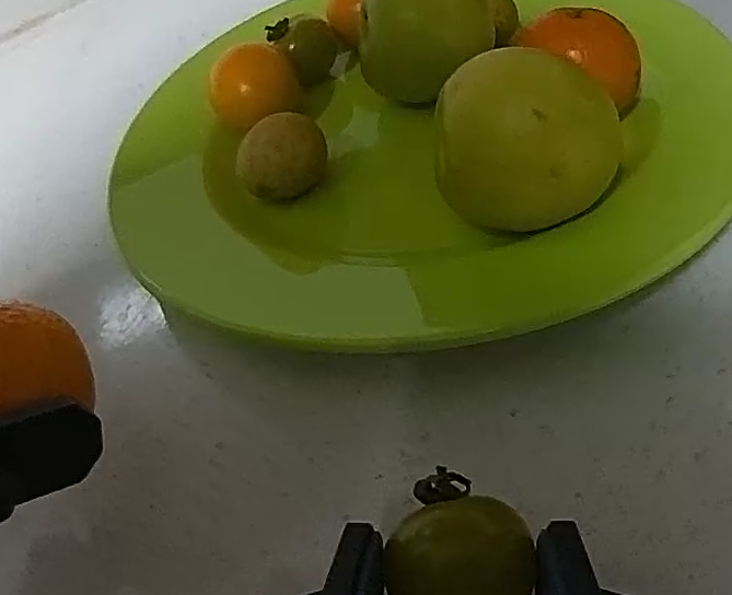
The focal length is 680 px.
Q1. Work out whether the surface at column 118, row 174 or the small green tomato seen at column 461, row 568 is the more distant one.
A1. The surface at column 118, row 174 is the more distant one.

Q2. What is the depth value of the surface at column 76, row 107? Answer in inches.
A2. Somewhere near 13 in.

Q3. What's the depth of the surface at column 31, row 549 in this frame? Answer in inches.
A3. The camera is 6 in from the surface at column 31, row 549.

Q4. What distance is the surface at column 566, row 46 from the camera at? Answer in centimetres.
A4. Its depth is about 19 cm.

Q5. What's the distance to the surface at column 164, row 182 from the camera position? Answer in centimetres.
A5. 22 cm or so.

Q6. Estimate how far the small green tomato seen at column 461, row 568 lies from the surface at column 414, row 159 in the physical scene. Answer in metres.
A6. Close to 0.14 m.

